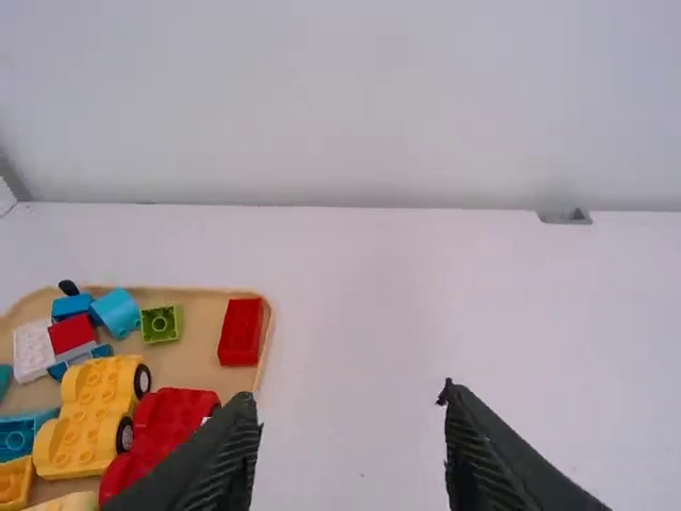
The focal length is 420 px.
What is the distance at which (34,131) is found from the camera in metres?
0.54

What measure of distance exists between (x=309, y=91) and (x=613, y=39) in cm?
34.0

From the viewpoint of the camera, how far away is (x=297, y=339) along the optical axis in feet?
1.31

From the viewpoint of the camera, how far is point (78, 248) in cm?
50.5

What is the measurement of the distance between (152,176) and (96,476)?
1.317ft

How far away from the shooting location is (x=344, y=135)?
53.0 cm

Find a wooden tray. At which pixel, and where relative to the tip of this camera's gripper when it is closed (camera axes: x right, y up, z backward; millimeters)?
[194,363], offset (-142, -60, -281)

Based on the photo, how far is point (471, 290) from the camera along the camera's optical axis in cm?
44.7

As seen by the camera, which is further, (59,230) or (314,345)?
(59,230)

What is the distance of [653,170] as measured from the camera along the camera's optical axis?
543 millimetres

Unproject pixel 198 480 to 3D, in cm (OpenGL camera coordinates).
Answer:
(-2.2, -3.2, -6.0)

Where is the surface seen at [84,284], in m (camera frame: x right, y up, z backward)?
(-0.294, -0.028, -0.457)

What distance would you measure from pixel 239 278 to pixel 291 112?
21.4 centimetres

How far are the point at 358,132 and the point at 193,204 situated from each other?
24.9 cm

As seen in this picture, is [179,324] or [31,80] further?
[31,80]

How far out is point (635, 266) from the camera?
472 millimetres

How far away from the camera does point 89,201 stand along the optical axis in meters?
0.61

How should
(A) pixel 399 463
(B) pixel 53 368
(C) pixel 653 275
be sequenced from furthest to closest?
(C) pixel 653 275
(B) pixel 53 368
(A) pixel 399 463
